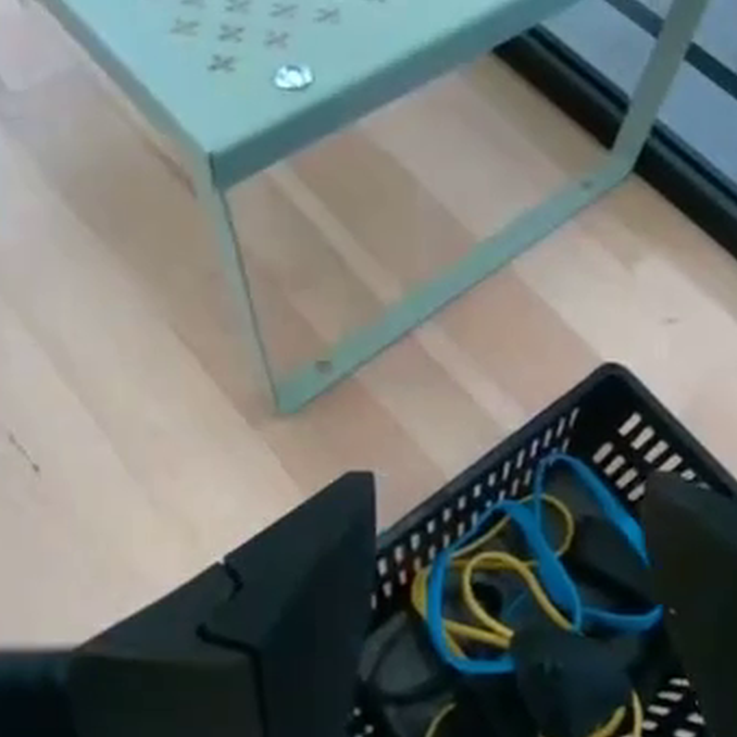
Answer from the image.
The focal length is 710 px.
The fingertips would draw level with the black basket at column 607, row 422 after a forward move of 15.4 cm.
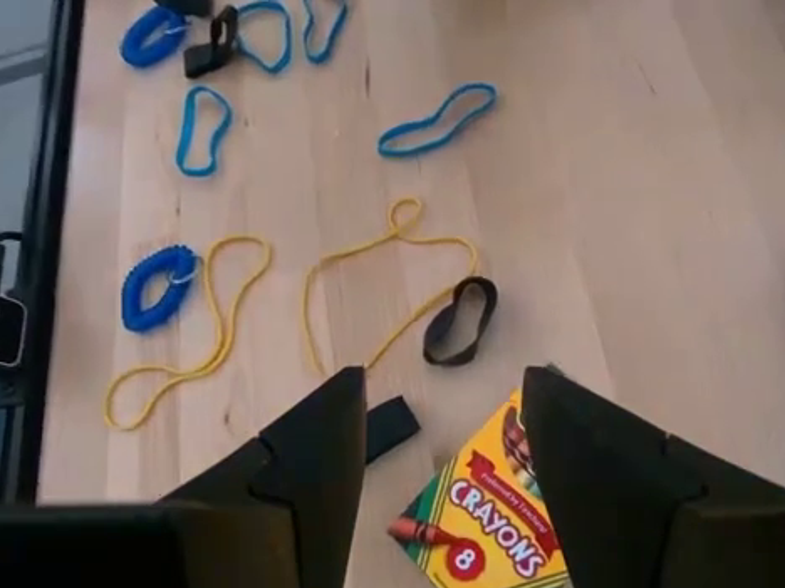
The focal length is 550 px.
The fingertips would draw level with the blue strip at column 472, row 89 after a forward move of 27.2 cm.
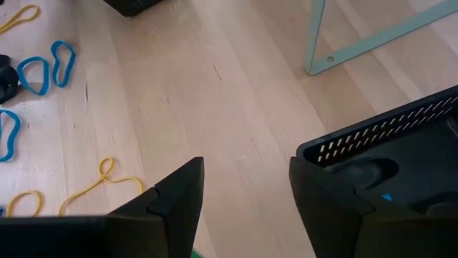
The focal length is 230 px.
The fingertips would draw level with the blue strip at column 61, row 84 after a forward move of 21.3 cm.
